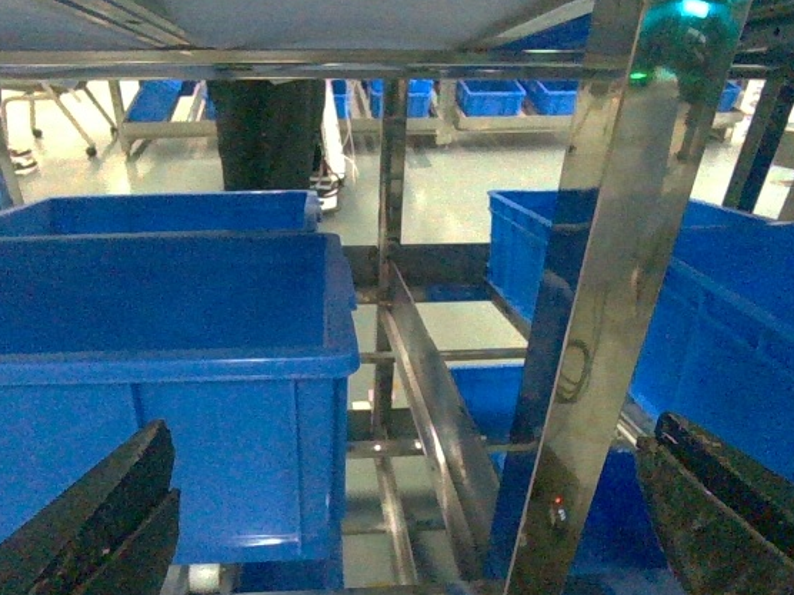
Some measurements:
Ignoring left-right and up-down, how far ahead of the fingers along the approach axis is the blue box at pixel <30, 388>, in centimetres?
Approximately 20 cm.
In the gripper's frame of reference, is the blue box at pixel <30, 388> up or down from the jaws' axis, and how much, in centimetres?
16 cm down.
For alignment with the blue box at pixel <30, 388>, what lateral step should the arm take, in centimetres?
21 cm to the left.
